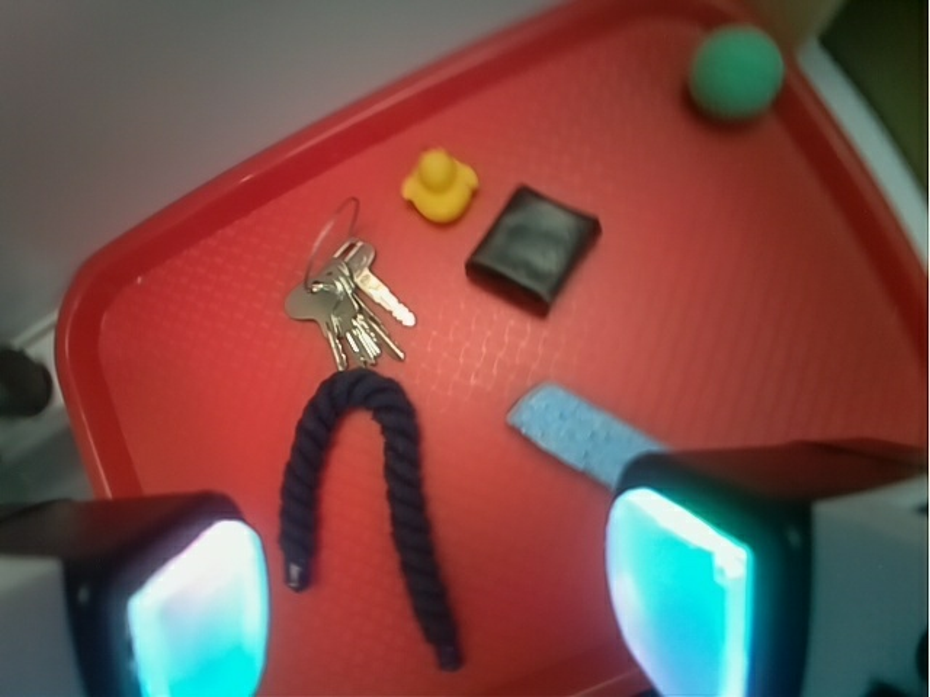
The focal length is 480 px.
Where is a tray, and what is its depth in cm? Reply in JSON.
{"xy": [744, 305], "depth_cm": 21.5}
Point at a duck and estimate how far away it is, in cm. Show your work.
Pixel: (441, 188)
Edge pixels: (421, 215), (457, 161)
Span in the image = √((457 − 421)² + (215 − 161)²) = 65 px
Actual span ≈ 3.1 cm
Depth = focal length × actual span ÷ span in the image = 480 × 3.1 ÷ 65 = 22.9 cm
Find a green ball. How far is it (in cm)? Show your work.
Pixel: (737, 66)
Edge pixels: (690, 73), (783, 73)
Span in the image = 783 − 690 = 93 px
Actual span ≈ 4.2 cm
Depth = focal length × actual span ÷ span in the image = 480 × 4.2 ÷ 93 = 21.7 cm
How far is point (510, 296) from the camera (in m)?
0.228
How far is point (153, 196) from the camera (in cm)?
24.5
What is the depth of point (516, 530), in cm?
21.7
